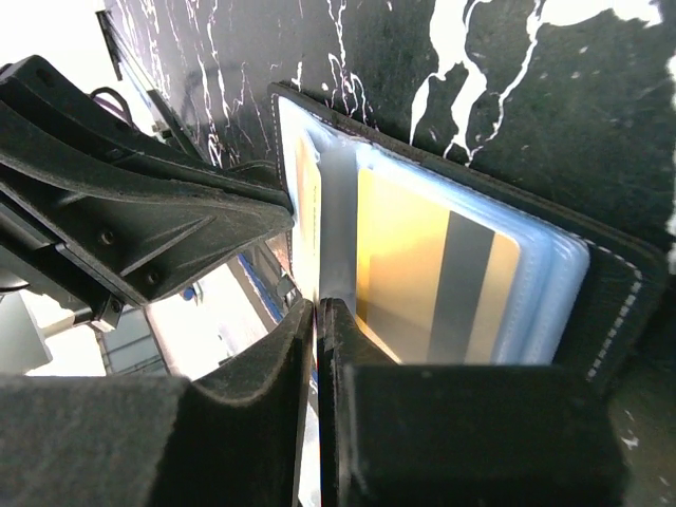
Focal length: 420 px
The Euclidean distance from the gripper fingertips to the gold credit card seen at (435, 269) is 5.3 cm.
